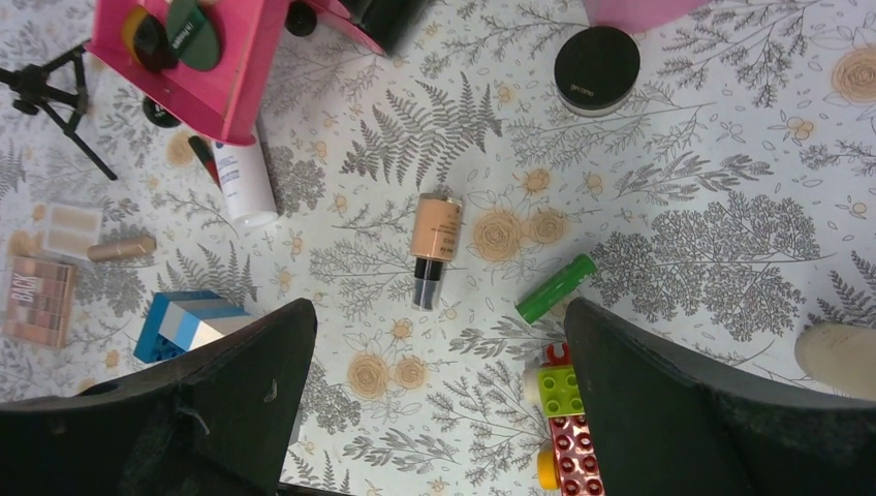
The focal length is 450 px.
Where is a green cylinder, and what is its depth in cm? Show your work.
Location: (564, 281)
Opposite edges: (522, 315), (591, 260)
Size in pixels = √((591 - 522)² + (315 - 260)²) = 88 px
Physical size ≈ 6.8 cm
Depth = focal length · physical size / size in pixels = 450 · 6.8 / 88 = 34.8 cm
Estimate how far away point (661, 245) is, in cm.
33.9
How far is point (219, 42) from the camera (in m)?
0.33
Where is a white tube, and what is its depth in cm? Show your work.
Location: (242, 169)
Opposite edges: (221, 186), (267, 175)
Size in pixels = √((267 - 221)² + (186 - 175)²) = 47 px
Physical size ≈ 4.2 cm
Depth = focal length · physical size / size in pixels = 450 · 4.2 / 47 = 40.2 cm
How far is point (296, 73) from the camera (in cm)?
45.0
